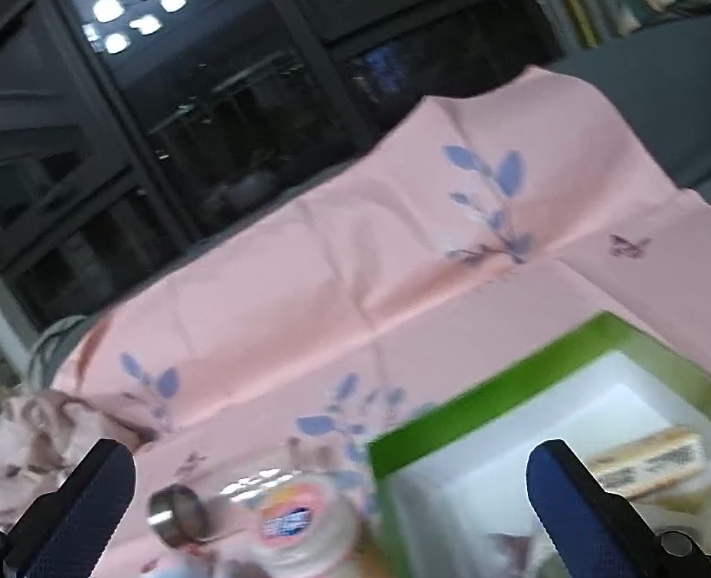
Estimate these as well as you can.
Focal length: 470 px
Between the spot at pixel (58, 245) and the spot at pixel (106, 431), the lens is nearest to the spot at pixel (106, 431).
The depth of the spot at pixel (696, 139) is 22 in.
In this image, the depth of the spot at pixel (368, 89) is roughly 49 in.
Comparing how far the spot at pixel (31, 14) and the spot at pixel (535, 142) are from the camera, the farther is the spot at pixel (31, 14).
